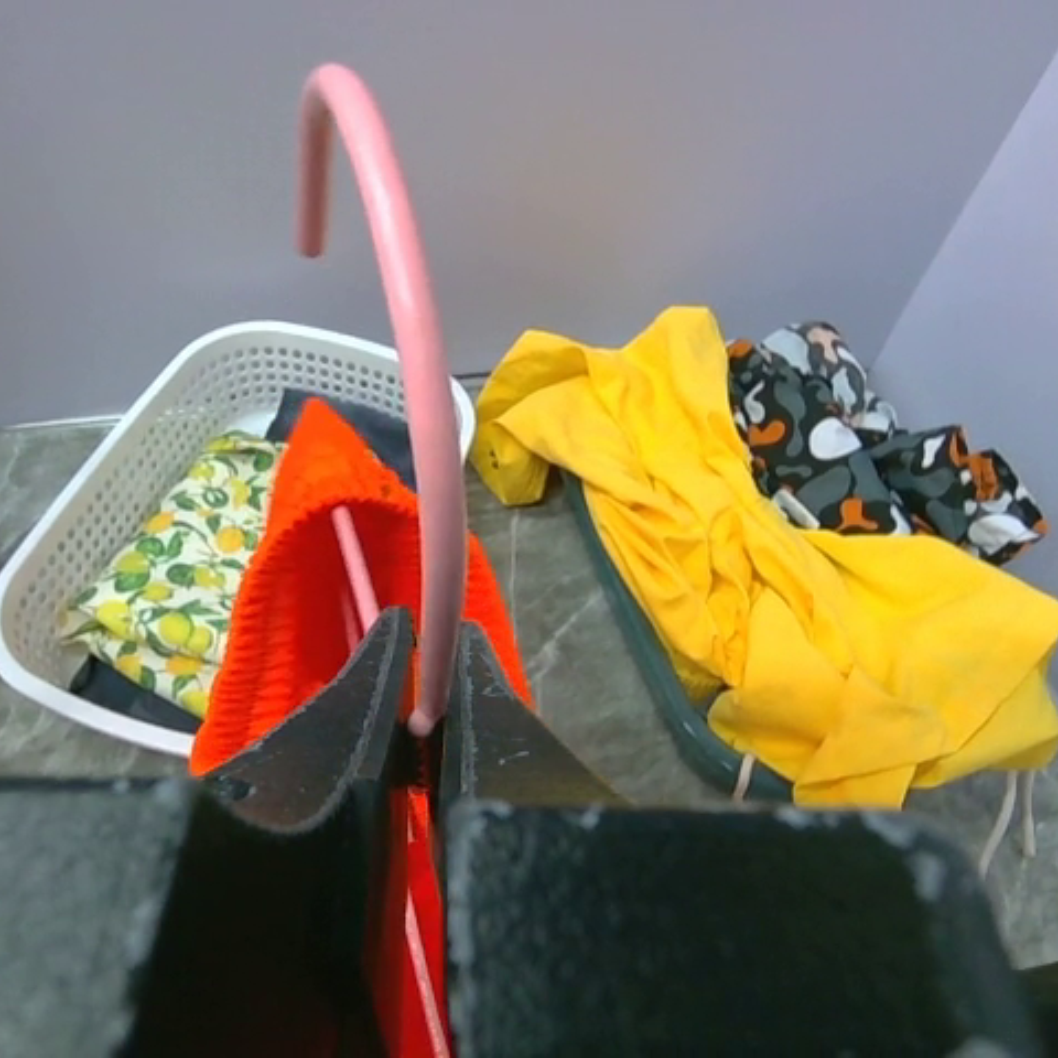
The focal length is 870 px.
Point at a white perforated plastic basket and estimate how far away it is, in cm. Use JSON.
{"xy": [225, 380], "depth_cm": 69.7}
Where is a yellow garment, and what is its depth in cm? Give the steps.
Position in the image: (878, 662)
Opposite edges: (507, 354), (1011, 768)
Size in the image = √((1011 - 507)² + (768 - 354)²) = 652 px
True size ≈ 44.0 cm
Distance from the camera = focal length × true size / size in the image = 870 × 44.0 / 652 = 58.7 cm
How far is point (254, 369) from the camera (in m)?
0.70
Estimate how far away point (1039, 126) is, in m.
0.65
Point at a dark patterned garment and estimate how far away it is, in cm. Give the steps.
Position in the image: (838, 463)
Opposite edges: (730, 361), (989, 560)
Size in the image = √((989 - 730)² + (560 - 361)²) = 327 px
True size ≈ 23.6 cm
Distance from the camera = focal length × true size / size in the image = 870 × 23.6 / 327 = 62.8 cm
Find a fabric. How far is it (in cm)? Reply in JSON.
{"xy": [382, 430], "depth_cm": 70.2}
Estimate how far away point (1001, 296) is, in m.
0.70
